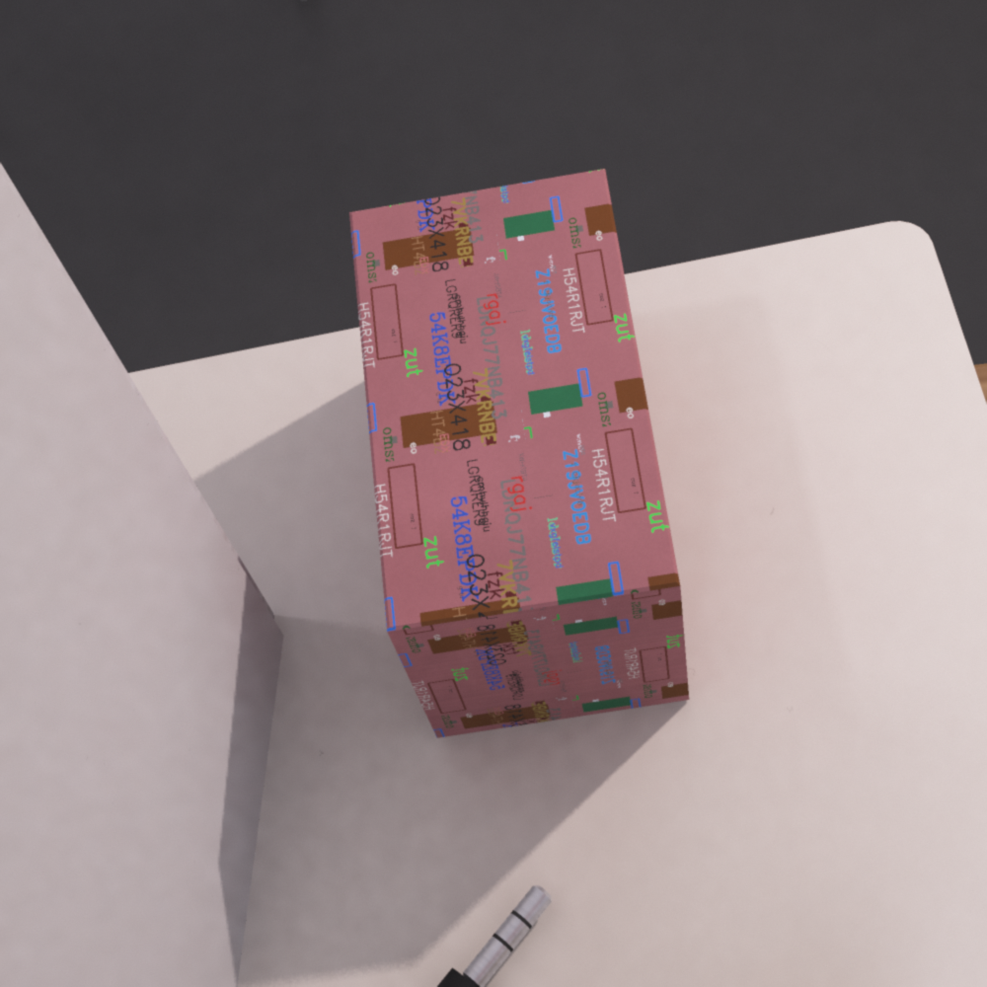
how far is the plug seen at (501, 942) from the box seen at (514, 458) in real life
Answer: approx. 12.3 cm
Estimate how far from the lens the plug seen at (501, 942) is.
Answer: approx. 43.7 cm
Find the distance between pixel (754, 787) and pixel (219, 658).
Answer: approx. 14.5 cm
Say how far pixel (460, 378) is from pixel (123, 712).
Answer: approx. 12.4 cm
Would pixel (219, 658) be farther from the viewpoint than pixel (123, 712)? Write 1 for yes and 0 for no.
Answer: 1
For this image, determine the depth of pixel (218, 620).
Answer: approx. 43.3 cm
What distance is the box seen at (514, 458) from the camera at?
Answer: approx. 42.3 cm
